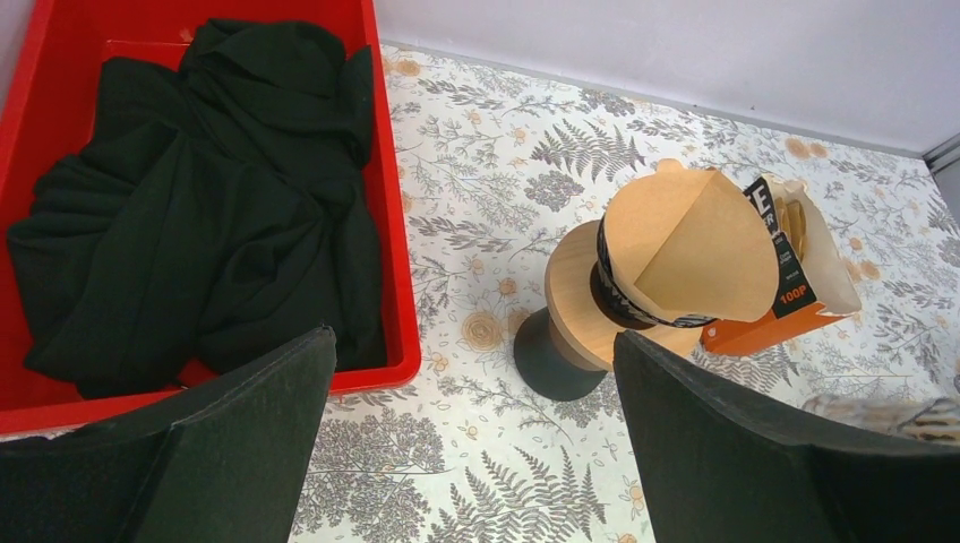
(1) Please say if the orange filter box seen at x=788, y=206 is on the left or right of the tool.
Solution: right
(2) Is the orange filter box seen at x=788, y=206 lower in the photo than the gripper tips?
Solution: no
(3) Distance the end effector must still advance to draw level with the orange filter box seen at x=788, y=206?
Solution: 10.6 inches
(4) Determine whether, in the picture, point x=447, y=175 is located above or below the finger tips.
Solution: above
